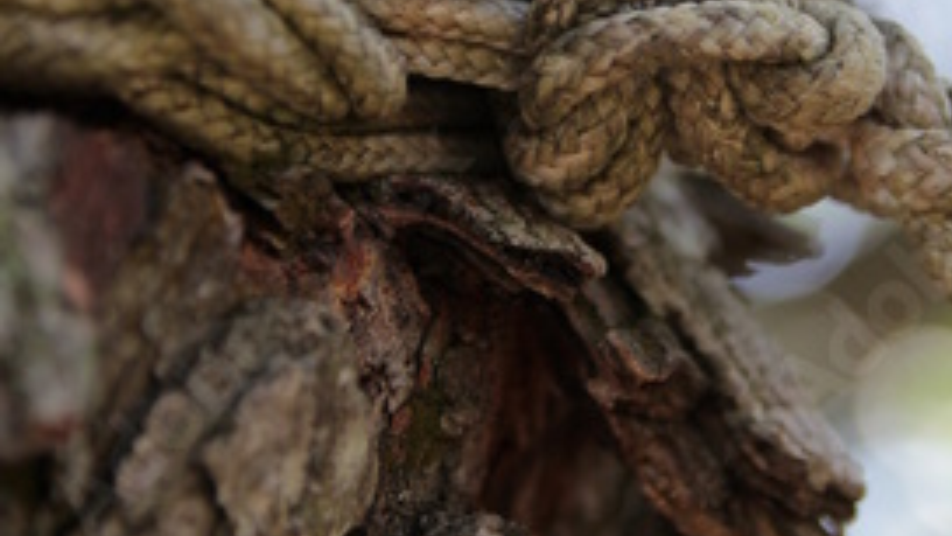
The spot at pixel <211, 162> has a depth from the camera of 9.5 in.
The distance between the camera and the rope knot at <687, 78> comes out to 10.6 in.
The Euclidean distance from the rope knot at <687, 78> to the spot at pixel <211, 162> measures 2.1 in.
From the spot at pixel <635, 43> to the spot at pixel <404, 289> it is 1.4 in.
